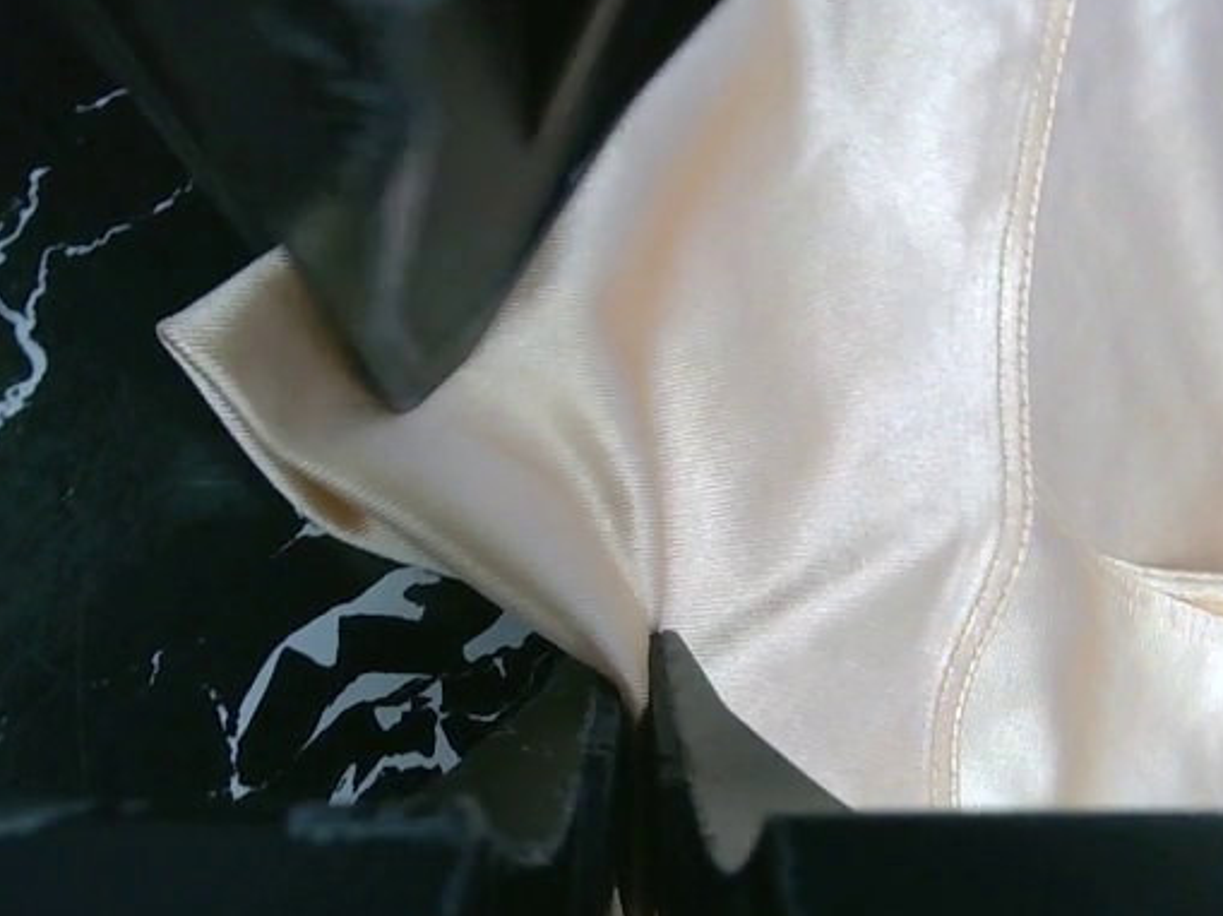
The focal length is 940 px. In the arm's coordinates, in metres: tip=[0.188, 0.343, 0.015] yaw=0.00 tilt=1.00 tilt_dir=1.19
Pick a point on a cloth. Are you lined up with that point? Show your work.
Cloth: pixel (919, 369)
Spot straight below the gripper: (632, 652)
Offset right in the image ≈ 0.067 m
Offset up in the image ≈ 0.051 m
Image right, in the arm's axes = (cos(yaw), sin(yaw)) = (cos(0.00), sin(0.00)) = (1.000, 0.000)
Image up, in the arm's axes = (-sin(yaw), cos(yaw)) = (0.000, 1.000)
Move = offset right · image right + offset up · image up = 0.067 · (1.000, 0.000) + 0.051 · (0.000, 1.000) = (0.067, 0.051) m
New position = tip + move = (0.188, 0.343) + (0.067, 0.051) = (0.255, 0.394) m
Distance to move = √(0.067² + 0.051²) = 0.084 m
Lined up (within 0.02 m)? 0.084 ≥ 0.02, so no
